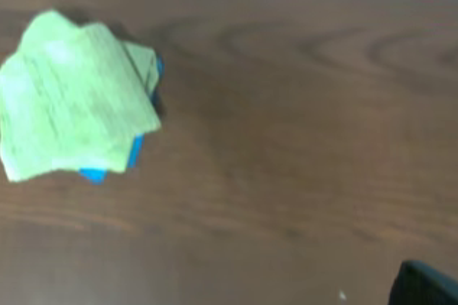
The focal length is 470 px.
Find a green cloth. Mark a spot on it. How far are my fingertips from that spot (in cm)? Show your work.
Where the fingertips would meet: pixel (165, 283), depth ≈ 9.5 cm
Green cloth: pixel (75, 81), depth ≈ 50.0 cm
Forward = object depth − fingertip depth = 50.0 − 9.5 = 40.5 cm
Right of the fingertips ≈ -10.0 cm
Down from the fingertips ≈ -7.1 cm
Distance = √(forward² + right² + down²) = √(40.5² + (-10.0)² + (-7.1)²) = 42.3 cm
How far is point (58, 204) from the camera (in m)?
0.531
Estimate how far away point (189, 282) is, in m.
0.511
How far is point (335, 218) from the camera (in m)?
0.545
